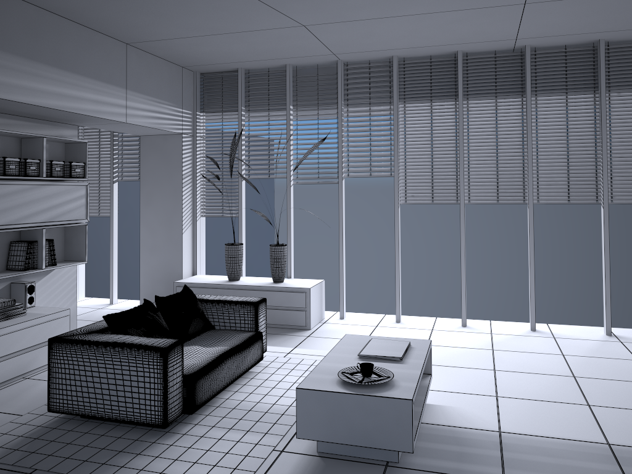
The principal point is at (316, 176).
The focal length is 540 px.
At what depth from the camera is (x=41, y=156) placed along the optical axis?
16.4ft

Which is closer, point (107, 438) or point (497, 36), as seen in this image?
point (107, 438)

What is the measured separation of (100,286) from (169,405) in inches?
405

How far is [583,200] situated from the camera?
5.79 metres

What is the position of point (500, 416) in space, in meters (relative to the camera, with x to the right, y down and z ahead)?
(1.21, 1.58, 3.59)

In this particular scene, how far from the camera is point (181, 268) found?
6.69 meters

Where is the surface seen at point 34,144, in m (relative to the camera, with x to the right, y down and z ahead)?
(-2.60, -0.29, 5.04)

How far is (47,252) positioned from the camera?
201 inches

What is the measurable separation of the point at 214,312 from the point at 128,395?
143 centimetres

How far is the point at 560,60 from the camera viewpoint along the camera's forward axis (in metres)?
5.88

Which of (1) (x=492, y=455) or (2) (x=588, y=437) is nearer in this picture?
(1) (x=492, y=455)

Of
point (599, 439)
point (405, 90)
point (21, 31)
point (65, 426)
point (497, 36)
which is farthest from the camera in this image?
point (405, 90)

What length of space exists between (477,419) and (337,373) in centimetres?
106

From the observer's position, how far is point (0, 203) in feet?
14.9

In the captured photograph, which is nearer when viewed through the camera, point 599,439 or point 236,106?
point 599,439

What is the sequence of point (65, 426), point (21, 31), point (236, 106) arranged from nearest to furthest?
point (65, 426) < point (21, 31) < point (236, 106)

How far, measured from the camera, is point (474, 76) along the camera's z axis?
6155 mm

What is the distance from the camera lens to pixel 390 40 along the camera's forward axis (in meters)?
5.65

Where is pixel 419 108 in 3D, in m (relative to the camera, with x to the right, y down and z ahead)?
(1.20, -0.78, 6.29)

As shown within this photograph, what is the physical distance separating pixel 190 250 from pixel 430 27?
3942 millimetres

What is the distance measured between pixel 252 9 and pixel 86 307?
4.71 m

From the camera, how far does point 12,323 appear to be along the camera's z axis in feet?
14.3

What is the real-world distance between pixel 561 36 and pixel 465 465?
4.30 metres
